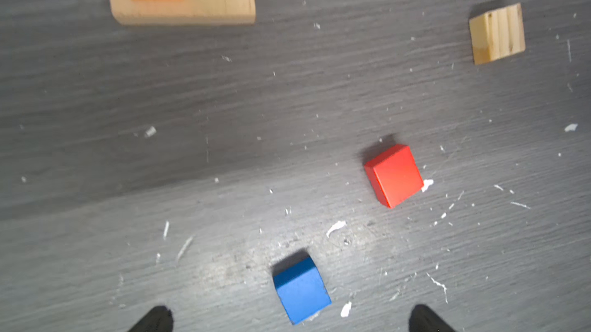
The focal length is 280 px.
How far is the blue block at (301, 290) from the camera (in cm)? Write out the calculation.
Real size ≈ 3.3 cm
Edge pixels: (289, 268), (315, 314)
Apparent size = √((315 − 289)² + (314 − 268)²) = 53 px
Distance = focal length × real size ÷ apparent size = 280 × 3.3 ÷ 53 = 17.4 cm
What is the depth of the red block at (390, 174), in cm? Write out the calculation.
Real size ≈ 3.2 cm
Edge pixels: (370, 184), (416, 164)
Apparent size = √((416 − 370)² + (184 − 164)²) = 50 px
Distance = focal length × real size ÷ apparent size = 280 × 3.2 ÷ 50 = 17.9 cm
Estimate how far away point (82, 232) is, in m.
0.164
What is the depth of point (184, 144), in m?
0.170
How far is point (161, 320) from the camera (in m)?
0.093
